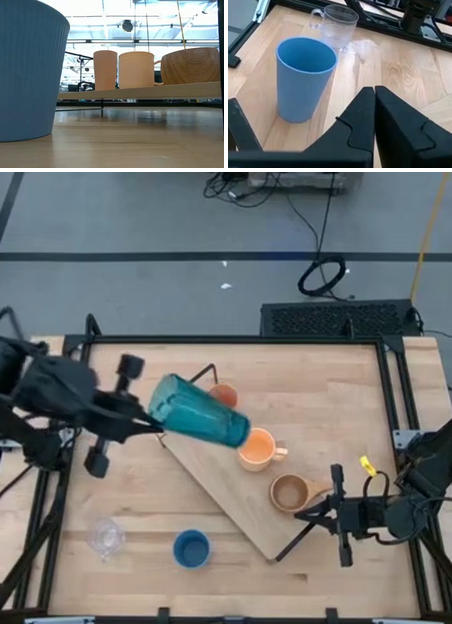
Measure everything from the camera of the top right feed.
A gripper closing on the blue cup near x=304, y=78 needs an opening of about 7 cm.
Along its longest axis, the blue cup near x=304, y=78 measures 12 cm.
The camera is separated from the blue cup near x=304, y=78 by 32 cm.
